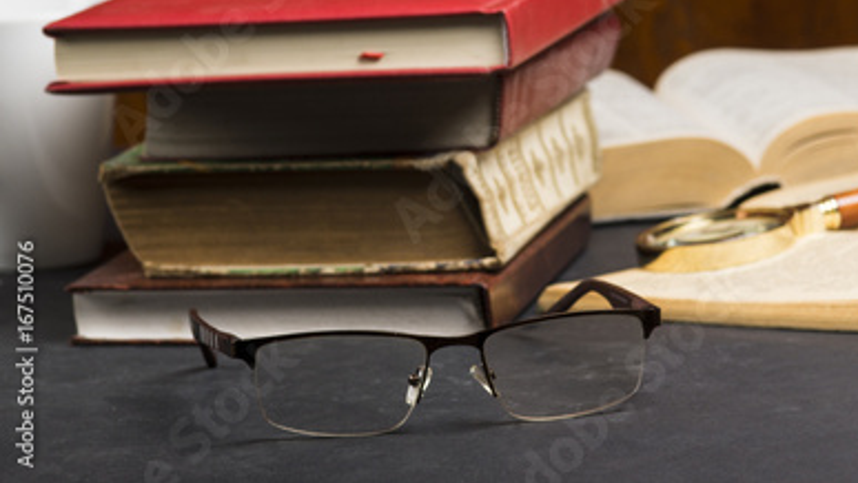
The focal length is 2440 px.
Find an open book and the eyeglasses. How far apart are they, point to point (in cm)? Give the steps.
Open book: pixel (785, 127), depth: about 104.4 cm
Eyeglasses: pixel (402, 364), depth: about 80.6 cm
Offset across the image: about 16.8 cm
Depth offset = 104.4 - 80.6 = 23.8 cm
Straight-line distance = sqrt(offset across the image^2 + depth offset^2) = sqrt(16.8^2 + 23.8^2) = 29.1 cm
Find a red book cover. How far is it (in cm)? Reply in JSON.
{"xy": [346, 9], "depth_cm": 81.8}
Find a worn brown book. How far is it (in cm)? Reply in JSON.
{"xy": [322, 297], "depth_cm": 84.0}
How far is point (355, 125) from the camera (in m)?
0.842
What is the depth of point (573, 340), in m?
0.798
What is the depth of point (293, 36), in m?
0.816
